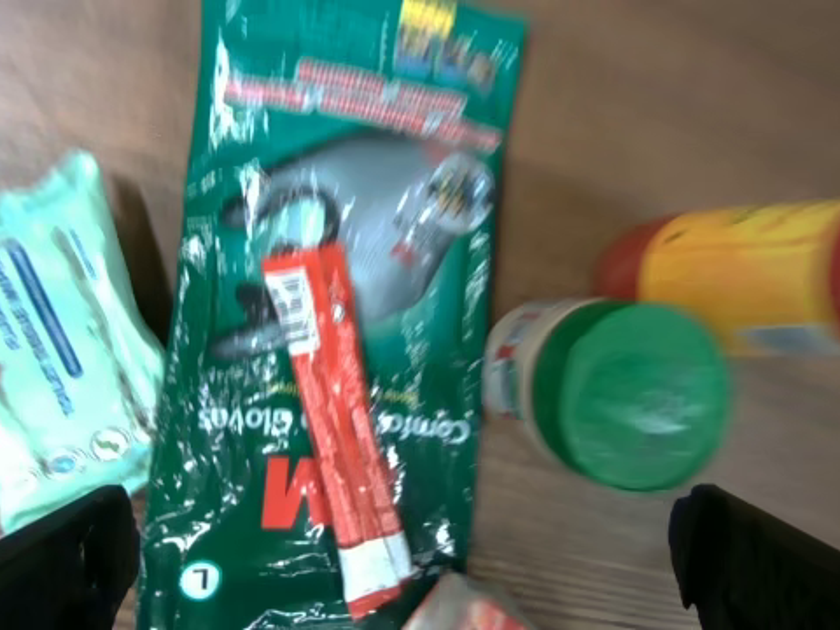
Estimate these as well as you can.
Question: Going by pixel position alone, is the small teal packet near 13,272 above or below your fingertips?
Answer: above

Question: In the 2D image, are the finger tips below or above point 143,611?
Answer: above

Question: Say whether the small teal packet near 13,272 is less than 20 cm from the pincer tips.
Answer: yes

